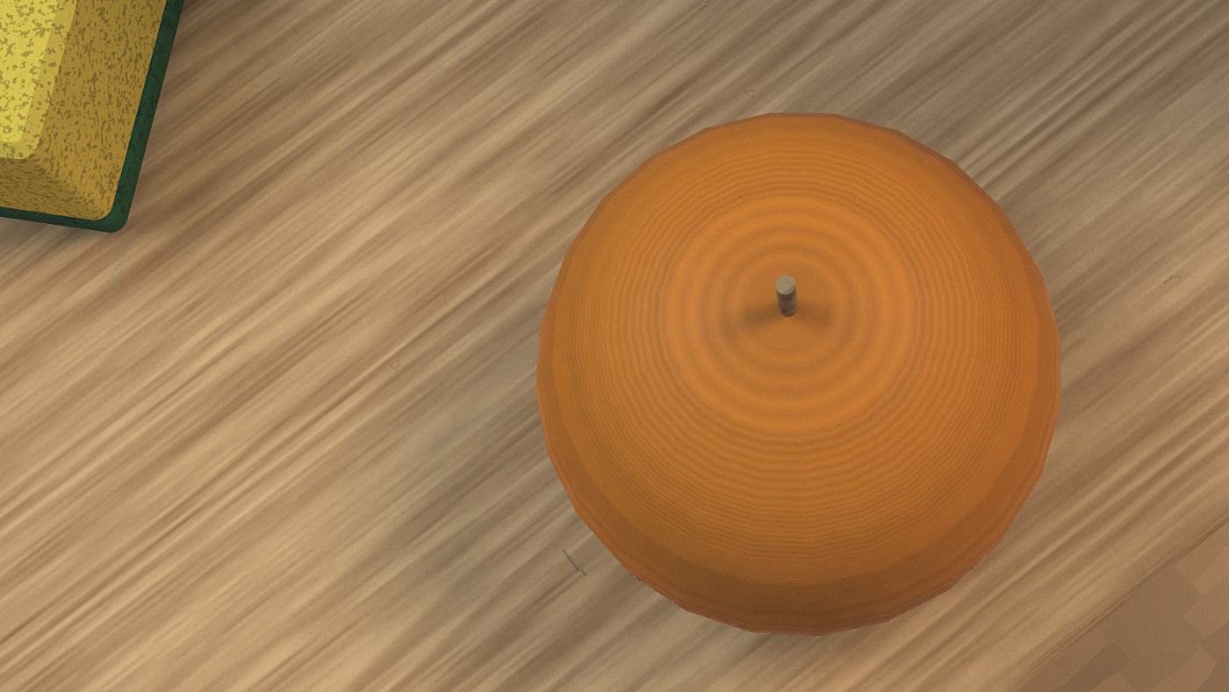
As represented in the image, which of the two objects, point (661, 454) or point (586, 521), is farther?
point (586, 521)

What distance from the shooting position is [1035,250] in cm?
29.8

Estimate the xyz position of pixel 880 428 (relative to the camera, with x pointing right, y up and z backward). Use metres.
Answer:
(0.034, -0.011, -0.227)

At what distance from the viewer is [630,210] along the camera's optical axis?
0.245 metres

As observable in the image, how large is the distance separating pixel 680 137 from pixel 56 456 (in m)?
0.122

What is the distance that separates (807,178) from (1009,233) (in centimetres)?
3.1

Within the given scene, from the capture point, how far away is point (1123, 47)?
1.001 feet

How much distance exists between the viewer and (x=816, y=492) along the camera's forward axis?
0.228 meters

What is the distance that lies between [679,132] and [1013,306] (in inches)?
3.60

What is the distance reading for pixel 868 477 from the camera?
0.228 metres

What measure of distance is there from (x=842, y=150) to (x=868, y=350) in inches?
1.20

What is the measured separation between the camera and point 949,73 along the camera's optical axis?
30.8cm

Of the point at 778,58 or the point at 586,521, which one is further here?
the point at 778,58

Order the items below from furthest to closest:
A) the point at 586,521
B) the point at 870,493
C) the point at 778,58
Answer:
the point at 778,58
the point at 586,521
the point at 870,493

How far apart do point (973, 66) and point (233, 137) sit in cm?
13.2

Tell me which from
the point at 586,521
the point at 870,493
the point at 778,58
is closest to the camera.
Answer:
the point at 870,493

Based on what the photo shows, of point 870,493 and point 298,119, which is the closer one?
point 870,493

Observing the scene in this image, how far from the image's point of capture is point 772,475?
0.228 meters

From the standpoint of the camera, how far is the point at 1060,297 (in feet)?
0.970

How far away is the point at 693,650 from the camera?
0.945ft

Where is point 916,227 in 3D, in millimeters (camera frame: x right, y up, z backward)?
(40, 16, -234)

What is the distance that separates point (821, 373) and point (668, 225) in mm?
30

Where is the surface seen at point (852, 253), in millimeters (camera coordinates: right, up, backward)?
(31, 12, -230)
